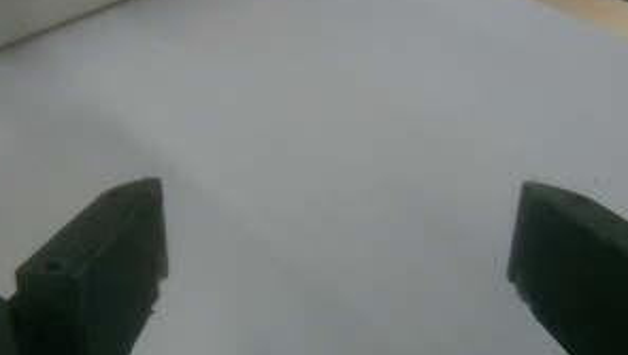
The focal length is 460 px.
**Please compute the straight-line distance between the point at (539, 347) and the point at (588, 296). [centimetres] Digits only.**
12.7

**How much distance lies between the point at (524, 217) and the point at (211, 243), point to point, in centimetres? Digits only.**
15.3

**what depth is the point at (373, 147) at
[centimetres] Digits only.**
25.4

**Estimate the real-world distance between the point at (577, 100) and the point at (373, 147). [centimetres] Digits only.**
12.8

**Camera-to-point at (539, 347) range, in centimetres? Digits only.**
18.8

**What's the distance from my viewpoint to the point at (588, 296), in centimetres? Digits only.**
7.9

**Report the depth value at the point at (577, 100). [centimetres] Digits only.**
27.6

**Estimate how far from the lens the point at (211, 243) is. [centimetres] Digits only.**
21.6

